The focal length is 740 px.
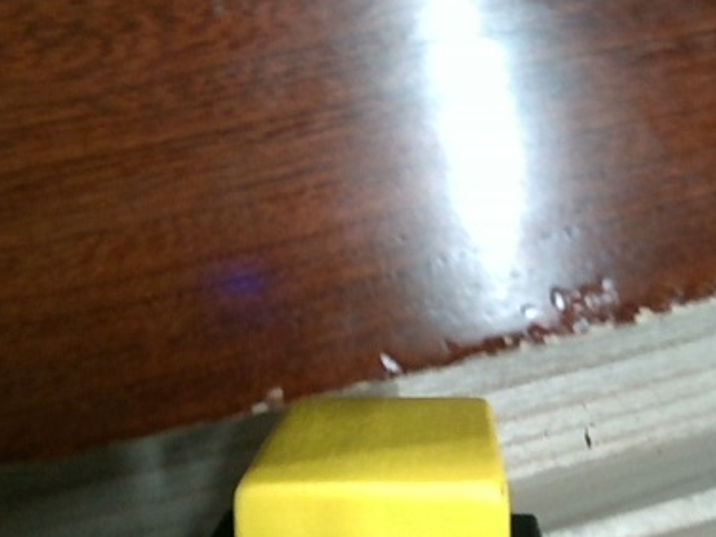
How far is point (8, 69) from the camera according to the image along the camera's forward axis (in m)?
0.128

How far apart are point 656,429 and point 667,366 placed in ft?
0.072

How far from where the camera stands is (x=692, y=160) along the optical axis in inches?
5.50

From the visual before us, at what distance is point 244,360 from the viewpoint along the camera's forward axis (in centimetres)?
13.1

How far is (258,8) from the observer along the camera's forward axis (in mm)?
131

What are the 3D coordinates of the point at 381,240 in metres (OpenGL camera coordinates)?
(0.005, 0.005, -0.134)

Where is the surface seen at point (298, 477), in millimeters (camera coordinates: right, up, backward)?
(-10, -37, -132)

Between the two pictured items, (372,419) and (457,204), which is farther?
(372,419)

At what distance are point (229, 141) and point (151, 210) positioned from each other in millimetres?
18

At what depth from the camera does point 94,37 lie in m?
0.129

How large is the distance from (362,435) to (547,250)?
5.4 cm

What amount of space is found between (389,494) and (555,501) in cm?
11.2

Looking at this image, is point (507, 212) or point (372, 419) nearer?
point (507, 212)

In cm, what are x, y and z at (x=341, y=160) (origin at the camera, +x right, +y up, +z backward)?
(-0.3, 1.9, -13.3)

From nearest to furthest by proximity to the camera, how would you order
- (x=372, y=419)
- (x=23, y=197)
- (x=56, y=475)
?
(x=23, y=197)
(x=372, y=419)
(x=56, y=475)

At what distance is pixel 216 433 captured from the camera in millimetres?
221

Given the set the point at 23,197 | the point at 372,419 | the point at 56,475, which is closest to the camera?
the point at 23,197

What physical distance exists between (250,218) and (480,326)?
0.150 ft

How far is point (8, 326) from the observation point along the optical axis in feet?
0.420

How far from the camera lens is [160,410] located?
0.130 metres

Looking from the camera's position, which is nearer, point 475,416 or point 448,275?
point 448,275

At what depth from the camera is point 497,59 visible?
0.135m

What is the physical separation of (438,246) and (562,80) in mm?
39
